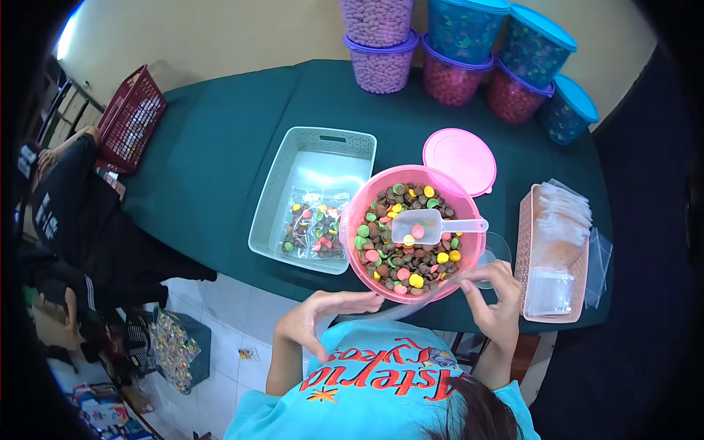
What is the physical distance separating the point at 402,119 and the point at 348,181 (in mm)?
239

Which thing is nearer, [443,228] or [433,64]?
[443,228]

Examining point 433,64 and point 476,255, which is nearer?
point 476,255

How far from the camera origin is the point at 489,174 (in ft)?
1.630

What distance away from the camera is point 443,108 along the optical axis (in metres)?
0.582

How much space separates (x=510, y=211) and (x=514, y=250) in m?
0.099

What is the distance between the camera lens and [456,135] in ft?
1.748

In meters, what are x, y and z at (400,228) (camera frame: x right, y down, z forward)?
(0.069, 0.025, 0.363)

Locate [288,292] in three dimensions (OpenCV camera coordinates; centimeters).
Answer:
(-16.3, 18.7, 49.0)

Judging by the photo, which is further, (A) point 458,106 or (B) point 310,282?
(A) point 458,106

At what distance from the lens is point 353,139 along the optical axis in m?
0.519

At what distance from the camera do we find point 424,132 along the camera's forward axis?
0.555 meters

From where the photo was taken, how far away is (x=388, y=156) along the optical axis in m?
0.549

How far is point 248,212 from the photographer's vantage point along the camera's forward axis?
21.57 inches

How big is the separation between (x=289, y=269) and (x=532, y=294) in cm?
56.5

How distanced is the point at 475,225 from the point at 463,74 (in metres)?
0.447

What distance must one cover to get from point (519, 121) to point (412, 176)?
47.6cm

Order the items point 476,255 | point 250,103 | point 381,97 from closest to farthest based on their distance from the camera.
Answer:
point 476,255
point 381,97
point 250,103

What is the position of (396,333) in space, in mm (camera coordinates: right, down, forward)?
(64, 198, 329)

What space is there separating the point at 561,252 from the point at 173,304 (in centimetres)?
228.9

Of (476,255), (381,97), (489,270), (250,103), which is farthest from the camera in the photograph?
(250,103)

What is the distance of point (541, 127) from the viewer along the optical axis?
514 mm

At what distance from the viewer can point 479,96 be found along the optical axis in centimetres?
59.1
